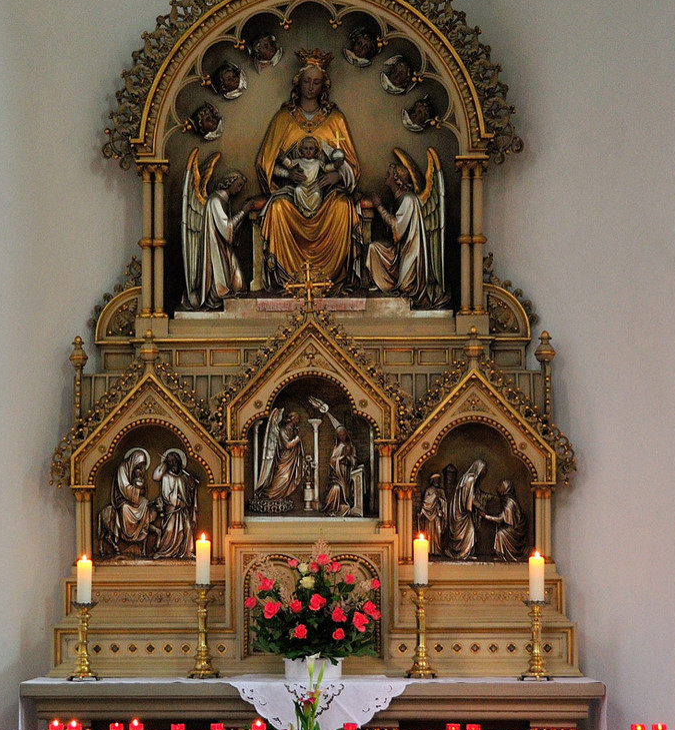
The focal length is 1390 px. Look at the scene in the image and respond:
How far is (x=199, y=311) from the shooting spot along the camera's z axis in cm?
872

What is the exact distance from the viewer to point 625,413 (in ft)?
26.3

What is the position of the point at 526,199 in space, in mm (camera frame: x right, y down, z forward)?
(1200, -1055, 8834)

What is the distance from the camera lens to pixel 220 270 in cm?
874

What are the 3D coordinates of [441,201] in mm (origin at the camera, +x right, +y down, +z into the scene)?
(652, -1028, 8708)

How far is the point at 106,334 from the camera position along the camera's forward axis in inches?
344

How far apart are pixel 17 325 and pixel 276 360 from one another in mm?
1582

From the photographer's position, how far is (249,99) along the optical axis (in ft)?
29.6

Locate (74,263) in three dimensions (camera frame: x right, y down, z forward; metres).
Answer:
(-1.68, -0.65, 8.84)

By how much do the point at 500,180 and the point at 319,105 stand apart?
1.26 m

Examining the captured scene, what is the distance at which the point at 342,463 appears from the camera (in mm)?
8444

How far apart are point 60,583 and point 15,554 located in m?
0.48

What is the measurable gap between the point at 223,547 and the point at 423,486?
4.18ft

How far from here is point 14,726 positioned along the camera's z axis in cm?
803

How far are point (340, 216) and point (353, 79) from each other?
0.99m

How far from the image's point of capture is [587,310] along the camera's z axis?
842cm

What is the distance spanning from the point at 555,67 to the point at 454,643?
3.61 m

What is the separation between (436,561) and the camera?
832 centimetres
